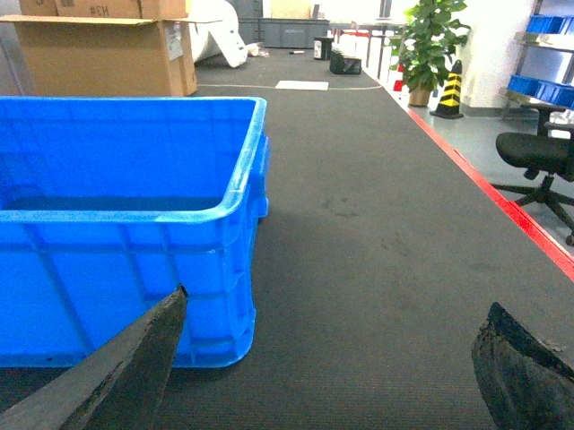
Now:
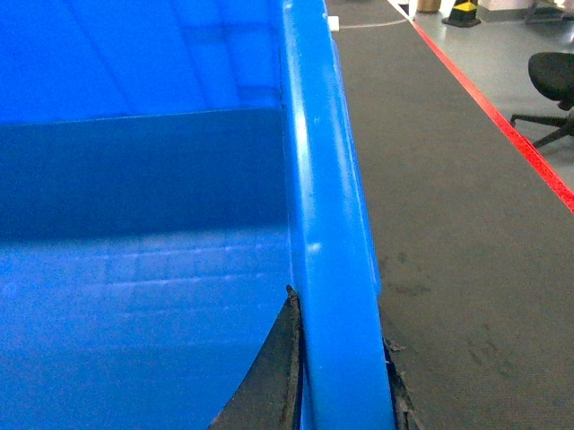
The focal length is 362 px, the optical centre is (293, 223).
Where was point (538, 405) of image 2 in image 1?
[423, 268]
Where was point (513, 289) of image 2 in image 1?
[423, 218]
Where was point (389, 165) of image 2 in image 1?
[348, 158]
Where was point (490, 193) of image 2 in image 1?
[421, 175]
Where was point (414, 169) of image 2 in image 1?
[367, 161]
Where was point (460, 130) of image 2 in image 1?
[409, 144]
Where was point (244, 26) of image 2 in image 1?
out of view
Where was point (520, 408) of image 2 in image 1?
[410, 268]
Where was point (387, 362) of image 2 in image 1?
on the gripper
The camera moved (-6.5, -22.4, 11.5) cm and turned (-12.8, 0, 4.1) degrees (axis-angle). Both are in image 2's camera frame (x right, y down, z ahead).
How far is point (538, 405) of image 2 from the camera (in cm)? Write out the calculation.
Match in image 1: (423, 268)
Lens distortion: small
Without the rotation = (423, 268) rotated by (12.8, 0, -4.1) degrees = (423, 177)
Disparity in y = 177 - 405 = -228 px
Pixels from centre = 177 - 223 = -46 px
Depth = (focal length · move down - pixels from centre · move ahead) / disparity = (362 · (-22.4) - (-46) · 11.5) / (-228) = (-8108.8 - (-529)) / (-228) = -7579.8 / (-228) = 33.2 cm
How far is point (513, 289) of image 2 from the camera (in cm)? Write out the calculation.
Match in image 1: (423, 218)
Lens distortion: small
Without the rotation = (423, 218) rotated by (12.8, 0, -4.1) degrees = (423, 126)
Disparity in y = 126 - 289 = -163 px
Pixels from centre = 126 - 223 = -97 px
Depth = (focal length · move down - pixels from centre · move ahead) / disparity = (362 · (-22.4) - (-97) · 11.5) / (-163) = (-8108.8 - (-1115.5)) / (-163) = -6993.3 / (-163) = 42.9 cm
